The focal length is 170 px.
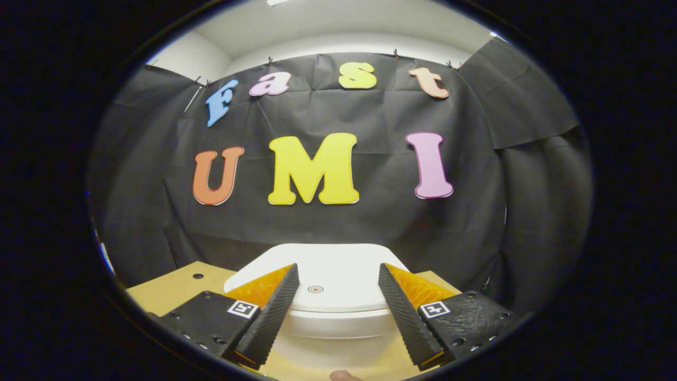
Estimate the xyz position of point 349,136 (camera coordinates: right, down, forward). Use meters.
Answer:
(0.034, -0.260, 0.623)

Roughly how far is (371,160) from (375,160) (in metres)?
0.019

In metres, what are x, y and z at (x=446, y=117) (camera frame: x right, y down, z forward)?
(0.481, -0.406, 0.580)

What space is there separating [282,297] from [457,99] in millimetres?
1026

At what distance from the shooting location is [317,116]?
25.20 inches

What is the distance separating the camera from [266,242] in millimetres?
596

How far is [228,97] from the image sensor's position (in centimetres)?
63.2

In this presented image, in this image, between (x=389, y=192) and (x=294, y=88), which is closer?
(x=389, y=192)

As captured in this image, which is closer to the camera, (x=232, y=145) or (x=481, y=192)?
(x=481, y=192)

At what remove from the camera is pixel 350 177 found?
2.002 ft

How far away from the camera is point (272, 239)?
598 mm

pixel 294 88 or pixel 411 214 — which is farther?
pixel 294 88

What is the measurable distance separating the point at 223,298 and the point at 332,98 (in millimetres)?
818

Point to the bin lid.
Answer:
(322, 278)

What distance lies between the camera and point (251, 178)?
623 mm

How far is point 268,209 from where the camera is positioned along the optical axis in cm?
61.3

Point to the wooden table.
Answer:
[170,288]

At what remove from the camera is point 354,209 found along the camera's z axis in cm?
60.7

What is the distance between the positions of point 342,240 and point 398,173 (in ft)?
1.146
